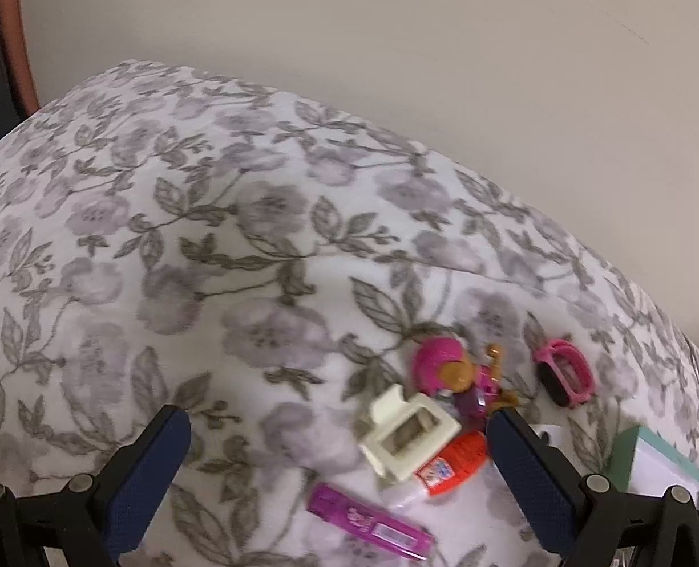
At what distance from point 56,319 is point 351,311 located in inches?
9.11

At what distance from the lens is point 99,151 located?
310 mm

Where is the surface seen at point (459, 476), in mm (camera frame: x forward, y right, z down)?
(181, 67, 115)

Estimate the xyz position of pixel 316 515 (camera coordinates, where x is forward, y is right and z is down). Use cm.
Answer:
(16.7, -1.8, 13.1)

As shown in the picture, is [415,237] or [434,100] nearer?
[415,237]

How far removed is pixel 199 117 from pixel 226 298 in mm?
260

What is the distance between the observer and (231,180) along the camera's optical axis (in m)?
0.306

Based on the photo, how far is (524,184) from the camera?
1.204 ft

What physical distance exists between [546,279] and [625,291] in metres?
0.142

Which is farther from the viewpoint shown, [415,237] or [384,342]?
[415,237]

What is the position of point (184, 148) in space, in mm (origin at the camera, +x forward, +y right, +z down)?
(324, -172, -147)

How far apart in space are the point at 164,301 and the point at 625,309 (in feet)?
1.503

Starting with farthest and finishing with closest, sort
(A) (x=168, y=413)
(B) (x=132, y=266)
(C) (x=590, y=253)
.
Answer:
(C) (x=590, y=253) > (B) (x=132, y=266) > (A) (x=168, y=413)

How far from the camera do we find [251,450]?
187mm

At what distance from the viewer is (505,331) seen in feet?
0.868

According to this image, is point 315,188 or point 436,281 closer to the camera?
point 436,281

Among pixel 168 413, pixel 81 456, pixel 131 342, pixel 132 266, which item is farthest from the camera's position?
pixel 132 266

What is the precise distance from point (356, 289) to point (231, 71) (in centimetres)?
41.1

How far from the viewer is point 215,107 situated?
0.377 meters

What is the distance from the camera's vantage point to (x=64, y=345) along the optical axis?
0.628ft

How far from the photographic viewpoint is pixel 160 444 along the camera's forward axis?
0.079 m

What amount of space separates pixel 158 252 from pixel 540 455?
10.95 inches

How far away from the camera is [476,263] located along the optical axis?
299 mm
